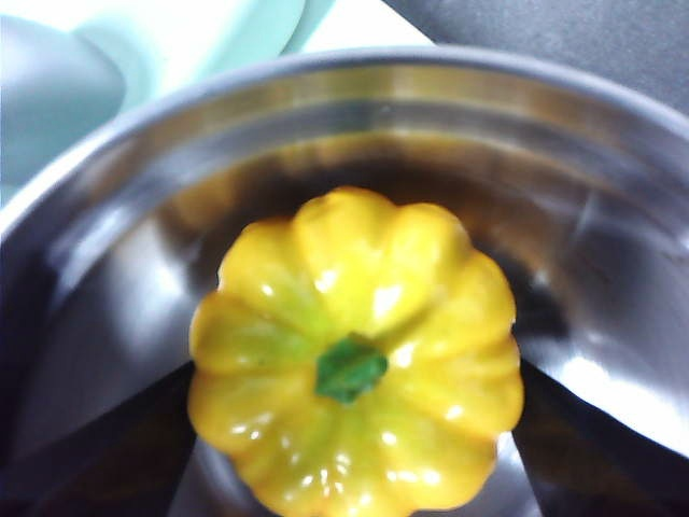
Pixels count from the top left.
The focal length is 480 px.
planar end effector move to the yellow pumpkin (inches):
0.0 left, 0.7 up
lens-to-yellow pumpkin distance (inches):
3.8
